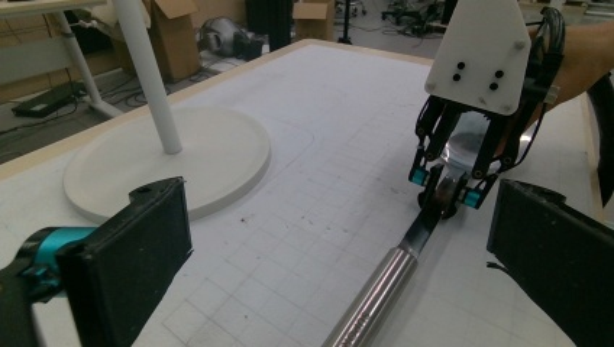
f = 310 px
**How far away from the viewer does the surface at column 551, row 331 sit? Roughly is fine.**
0.20 m.

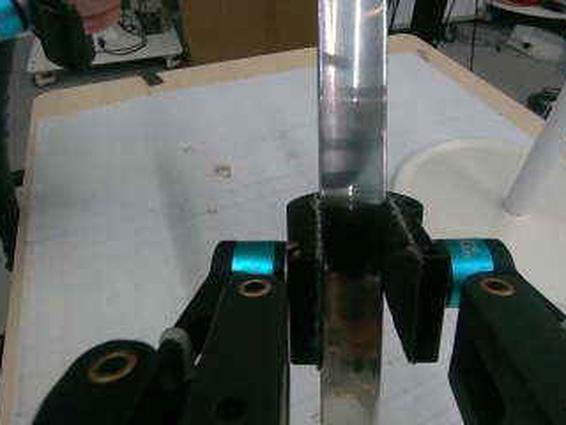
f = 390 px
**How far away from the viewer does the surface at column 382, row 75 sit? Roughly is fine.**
0.08 m.

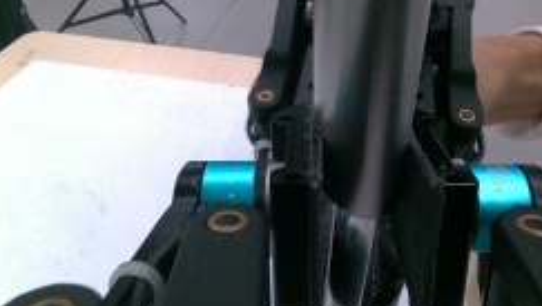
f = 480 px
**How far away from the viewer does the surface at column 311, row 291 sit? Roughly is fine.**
0.09 m.

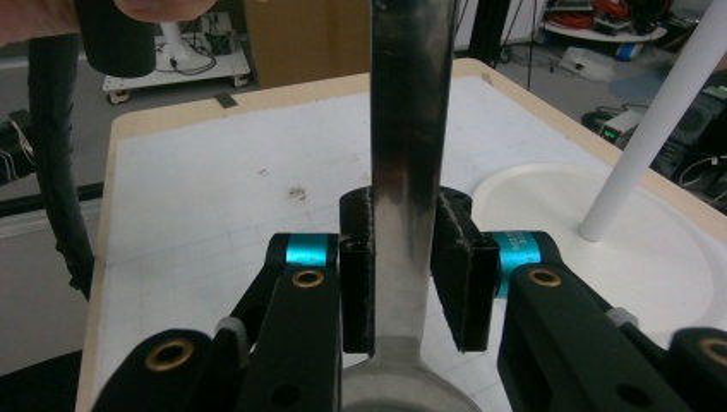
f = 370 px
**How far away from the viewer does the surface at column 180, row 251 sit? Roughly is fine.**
0.31 m.

